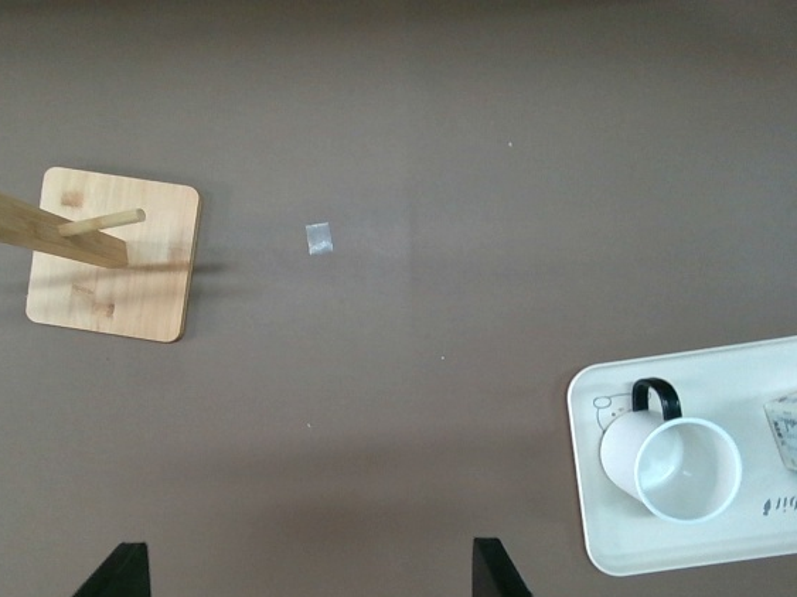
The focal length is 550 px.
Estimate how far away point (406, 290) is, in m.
0.562
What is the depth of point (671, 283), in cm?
55.7
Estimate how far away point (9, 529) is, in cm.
57.3
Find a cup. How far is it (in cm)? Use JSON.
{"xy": [673, 460], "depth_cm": 56.2}
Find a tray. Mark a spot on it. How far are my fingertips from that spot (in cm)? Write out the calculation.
Where the fingertips would meet: at (313, 552), depth ≈ 16.4 cm
Tray: at (726, 382), depth ≈ 55.7 cm
Ahead = object depth - fingertip depth = 55.7 - 16.4 = 39.3 cm
Right of the fingertips ≈ 39.8 cm
Down from the fingertips ≈ -2.4 cm
Distance = √(ahead² + right² + down²) = √(39.3² + 39.8² + (-2.4)²) = 56.0 cm
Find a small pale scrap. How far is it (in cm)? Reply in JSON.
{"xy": [317, 232], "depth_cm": 56.2}
